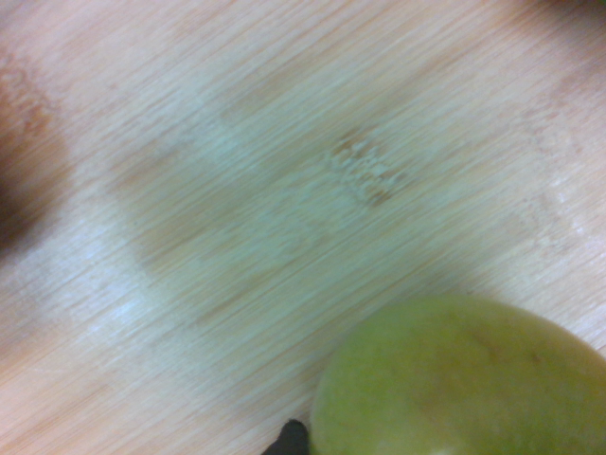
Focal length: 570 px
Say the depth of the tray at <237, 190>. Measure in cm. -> About 14.4 cm.
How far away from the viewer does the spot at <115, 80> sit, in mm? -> About 137 mm.
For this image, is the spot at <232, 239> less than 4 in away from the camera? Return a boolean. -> False
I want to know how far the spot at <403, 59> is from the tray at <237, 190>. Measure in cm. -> About 5.2 cm.
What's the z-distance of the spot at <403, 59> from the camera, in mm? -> About 140 mm.
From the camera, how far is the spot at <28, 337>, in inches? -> About 5.8 in.
